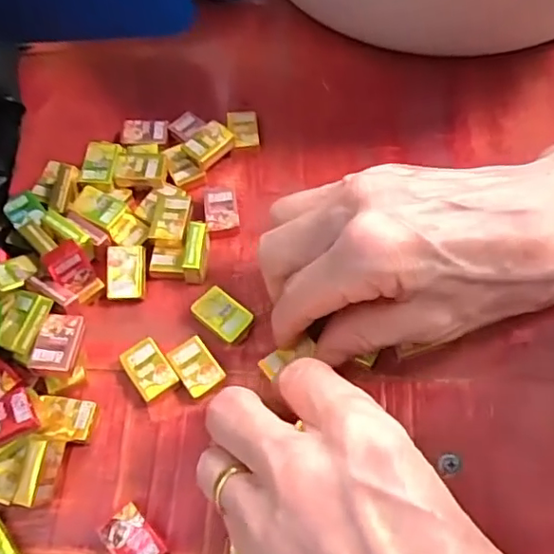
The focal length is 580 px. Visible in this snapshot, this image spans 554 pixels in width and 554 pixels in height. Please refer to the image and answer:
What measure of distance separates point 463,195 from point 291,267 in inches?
2.65

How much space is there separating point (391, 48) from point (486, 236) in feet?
0.60

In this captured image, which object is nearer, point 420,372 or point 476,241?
point 476,241

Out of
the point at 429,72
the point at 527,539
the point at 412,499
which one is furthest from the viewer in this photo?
the point at 429,72

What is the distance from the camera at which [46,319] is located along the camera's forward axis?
0.24 metres

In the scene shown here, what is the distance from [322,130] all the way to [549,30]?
5.25 inches

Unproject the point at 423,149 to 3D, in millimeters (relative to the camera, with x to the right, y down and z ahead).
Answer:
(79, -69, 309)

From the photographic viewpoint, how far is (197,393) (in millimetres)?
241

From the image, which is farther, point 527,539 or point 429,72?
point 429,72

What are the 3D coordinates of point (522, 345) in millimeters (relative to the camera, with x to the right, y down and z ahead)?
(108, 30, 254)

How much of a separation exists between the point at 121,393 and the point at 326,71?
0.21 meters

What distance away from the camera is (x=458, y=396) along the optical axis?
0.801 ft

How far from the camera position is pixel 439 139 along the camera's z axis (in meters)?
0.31

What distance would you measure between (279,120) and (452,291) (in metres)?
0.17

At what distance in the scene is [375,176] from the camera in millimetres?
200

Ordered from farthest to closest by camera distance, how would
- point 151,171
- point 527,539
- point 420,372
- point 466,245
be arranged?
point 151,171
point 420,372
point 527,539
point 466,245

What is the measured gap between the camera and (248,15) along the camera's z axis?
0.36 m

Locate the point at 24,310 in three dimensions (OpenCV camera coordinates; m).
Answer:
(-0.104, 0.014, 0.238)

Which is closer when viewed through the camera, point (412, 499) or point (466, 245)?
point (412, 499)

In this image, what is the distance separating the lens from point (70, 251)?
0.25m

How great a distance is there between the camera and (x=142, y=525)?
21.8cm

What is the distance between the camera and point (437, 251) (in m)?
0.19

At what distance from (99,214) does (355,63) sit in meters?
0.17
